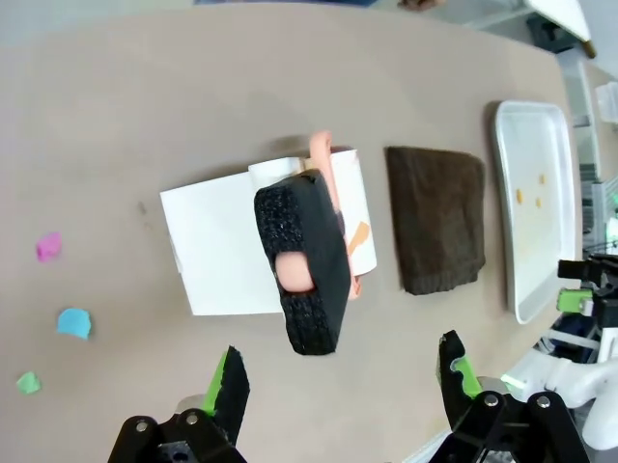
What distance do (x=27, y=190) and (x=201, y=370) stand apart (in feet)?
0.68

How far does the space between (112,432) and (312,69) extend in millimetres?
384

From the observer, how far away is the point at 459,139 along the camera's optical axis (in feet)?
1.38

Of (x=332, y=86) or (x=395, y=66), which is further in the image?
(x=395, y=66)

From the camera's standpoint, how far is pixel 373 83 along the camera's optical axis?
34.7cm

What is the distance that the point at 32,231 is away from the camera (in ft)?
0.67

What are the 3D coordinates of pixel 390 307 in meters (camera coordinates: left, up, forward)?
(-0.091, -0.079, 0.380)

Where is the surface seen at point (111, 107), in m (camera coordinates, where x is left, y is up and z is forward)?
(0.153, 0.100, 0.229)

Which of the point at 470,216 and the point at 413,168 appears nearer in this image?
the point at 413,168

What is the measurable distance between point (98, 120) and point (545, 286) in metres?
0.75

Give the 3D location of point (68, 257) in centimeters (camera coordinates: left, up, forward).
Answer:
(18.3, -1.5, 22.2)

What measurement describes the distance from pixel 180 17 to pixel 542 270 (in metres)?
0.71

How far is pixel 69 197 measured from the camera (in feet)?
0.72

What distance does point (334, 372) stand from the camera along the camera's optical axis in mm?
350

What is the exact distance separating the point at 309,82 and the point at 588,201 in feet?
6.22

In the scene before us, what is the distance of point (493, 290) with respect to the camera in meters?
0.49

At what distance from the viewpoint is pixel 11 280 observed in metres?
0.20

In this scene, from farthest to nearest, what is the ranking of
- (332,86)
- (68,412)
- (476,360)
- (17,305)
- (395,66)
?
(476,360), (395,66), (332,86), (68,412), (17,305)

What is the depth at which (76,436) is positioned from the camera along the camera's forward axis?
22.4cm

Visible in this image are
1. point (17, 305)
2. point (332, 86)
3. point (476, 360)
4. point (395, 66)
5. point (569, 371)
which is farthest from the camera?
point (569, 371)

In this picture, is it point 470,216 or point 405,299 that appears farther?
point 470,216

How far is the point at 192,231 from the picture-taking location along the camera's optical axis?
0.25 metres

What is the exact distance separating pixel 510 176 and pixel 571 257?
332 millimetres
